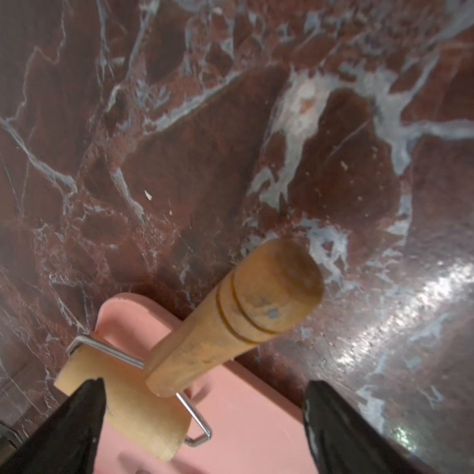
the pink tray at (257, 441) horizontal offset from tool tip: 4 centimeters to the right
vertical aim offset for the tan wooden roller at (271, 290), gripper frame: 3 centimeters up
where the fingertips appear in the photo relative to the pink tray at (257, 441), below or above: above
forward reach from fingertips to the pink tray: 5 centimeters
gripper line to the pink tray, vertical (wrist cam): 13 centimeters down
